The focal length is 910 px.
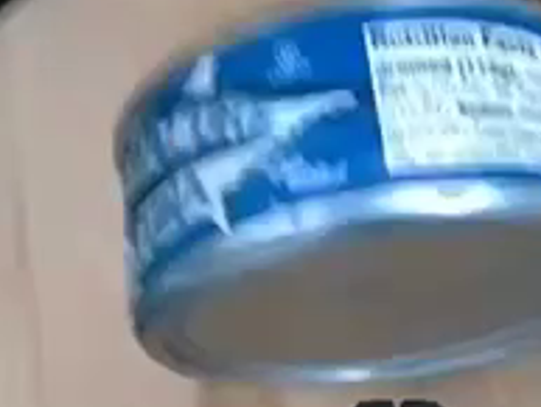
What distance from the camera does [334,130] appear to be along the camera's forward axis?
0.12 m

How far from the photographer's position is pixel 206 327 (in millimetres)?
138

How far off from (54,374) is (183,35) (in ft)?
0.36

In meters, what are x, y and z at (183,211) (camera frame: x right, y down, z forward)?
(-0.012, 0.001, 0.126)

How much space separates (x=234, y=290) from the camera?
0.13m

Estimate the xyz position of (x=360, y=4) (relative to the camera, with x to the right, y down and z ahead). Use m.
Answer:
(0.012, -0.026, 0.123)

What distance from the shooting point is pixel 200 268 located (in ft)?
0.41

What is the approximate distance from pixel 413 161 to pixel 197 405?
0.14 m

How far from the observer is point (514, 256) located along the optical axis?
0.13 meters

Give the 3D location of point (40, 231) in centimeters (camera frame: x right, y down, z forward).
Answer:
(-7.4, 1.0, 30.2)

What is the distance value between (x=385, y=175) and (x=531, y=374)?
81mm

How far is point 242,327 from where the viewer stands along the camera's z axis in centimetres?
13.9

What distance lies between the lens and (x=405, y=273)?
129 mm

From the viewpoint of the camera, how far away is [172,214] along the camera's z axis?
12.7 centimetres

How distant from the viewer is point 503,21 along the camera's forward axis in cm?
12.6

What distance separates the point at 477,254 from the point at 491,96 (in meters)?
0.02
